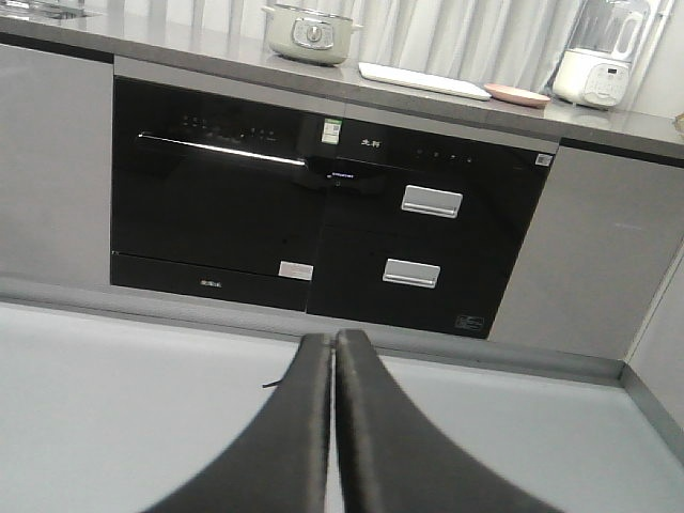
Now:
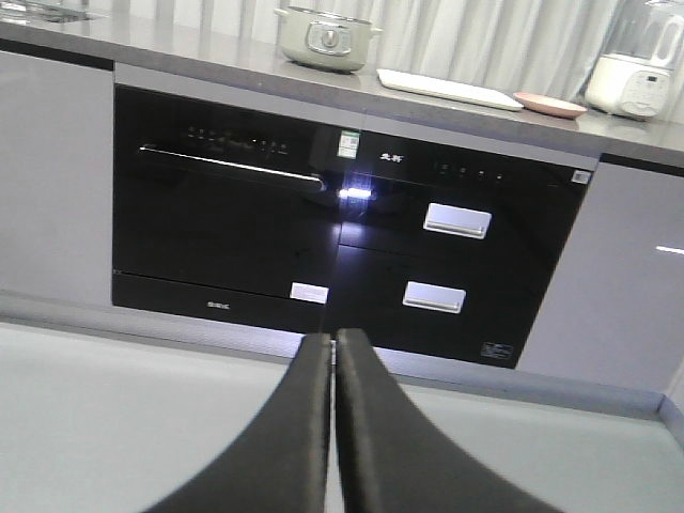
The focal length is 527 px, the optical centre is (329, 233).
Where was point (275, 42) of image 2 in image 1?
[262, 37]
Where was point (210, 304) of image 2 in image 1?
[203, 282]
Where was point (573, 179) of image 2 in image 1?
[536, 161]
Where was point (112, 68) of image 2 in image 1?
[112, 61]
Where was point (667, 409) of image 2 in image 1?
[627, 376]
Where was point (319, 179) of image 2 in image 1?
[304, 163]
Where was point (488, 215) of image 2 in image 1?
[460, 196]
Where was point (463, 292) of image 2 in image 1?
[438, 268]
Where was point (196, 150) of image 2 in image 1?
[190, 137]
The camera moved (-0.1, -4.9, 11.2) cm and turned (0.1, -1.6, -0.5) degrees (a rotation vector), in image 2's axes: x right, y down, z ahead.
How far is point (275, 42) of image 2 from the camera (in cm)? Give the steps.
Same point in image 1: (262, 37)
Lens distortion: small
Corrected for the turn = (262, 37) rotated by (-0.1, 1.6, 0.5) degrees = (279, 38)
Disparity in x = 279 - 275 = 4 px, too small to triangulate
Estimated depth ~ 178.6 cm
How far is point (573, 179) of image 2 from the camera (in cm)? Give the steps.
Same point in image 1: (536, 161)
Lens distortion: small
Corrected for the turn = (536, 161) rotated by (-0.1, 1.6, 0.5) degrees = (554, 163)
Disparity in x = 554 - 573 = -19 px
Pixels from centre = 554 - 329 = 225 px
Depth = (focal length * move right - pixels from centre * move ahead) / disparity = (527 * (-0.1) - 225 * 11.2) / (-19) = (-52.7 - 2520) / (-19) = -2572.7 / (-19) = 135.4 cm
